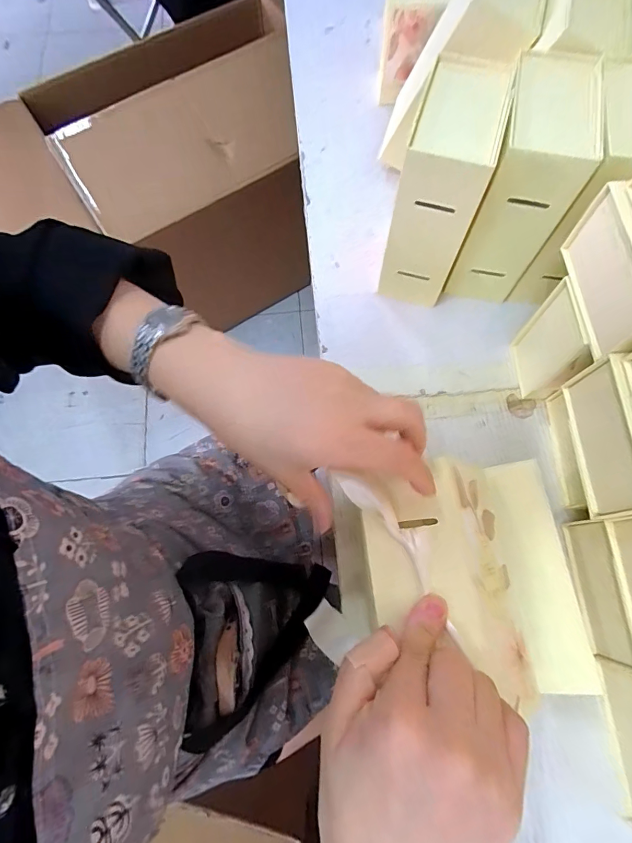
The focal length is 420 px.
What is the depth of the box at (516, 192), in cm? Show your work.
Edges: (579, 55), (497, 302)
True size ≈ 22.0 cm
Size in pixels = √((579 - 497)² + (302 - 55)²) = 260 px
Depth = focal length · true size / size in pixels = 420 · 22.0 / 260 = 35.5 cm
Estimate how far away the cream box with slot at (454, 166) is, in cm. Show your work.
Edges: (478, 59), (411, 303)
True size ≈ 21.9 cm
Size in pixels = √((478 - 411)² + (303 - 59)²) = 253 px
Depth = focal length · true size / size in pixels = 420 · 21.9 / 253 = 36.4 cm
